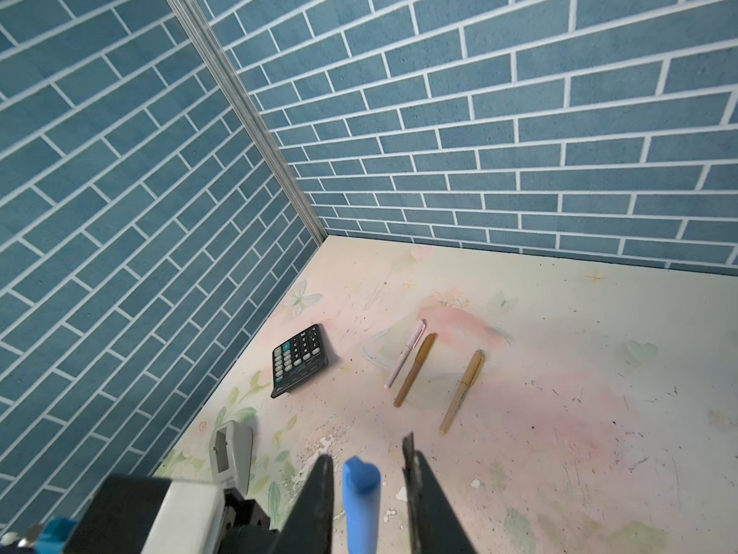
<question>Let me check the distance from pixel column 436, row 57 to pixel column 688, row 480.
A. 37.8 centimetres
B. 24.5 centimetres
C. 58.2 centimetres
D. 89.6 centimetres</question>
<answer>C</answer>
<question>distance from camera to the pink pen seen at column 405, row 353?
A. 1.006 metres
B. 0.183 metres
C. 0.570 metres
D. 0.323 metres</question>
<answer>C</answer>
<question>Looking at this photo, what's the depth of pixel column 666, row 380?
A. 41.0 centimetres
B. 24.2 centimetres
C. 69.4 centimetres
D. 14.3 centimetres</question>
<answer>A</answer>
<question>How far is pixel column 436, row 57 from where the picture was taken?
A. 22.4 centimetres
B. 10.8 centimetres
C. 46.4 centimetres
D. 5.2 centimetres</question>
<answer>C</answer>
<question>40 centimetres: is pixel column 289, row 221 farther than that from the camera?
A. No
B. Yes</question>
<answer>B</answer>
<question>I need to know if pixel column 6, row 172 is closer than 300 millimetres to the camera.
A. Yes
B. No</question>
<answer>B</answer>
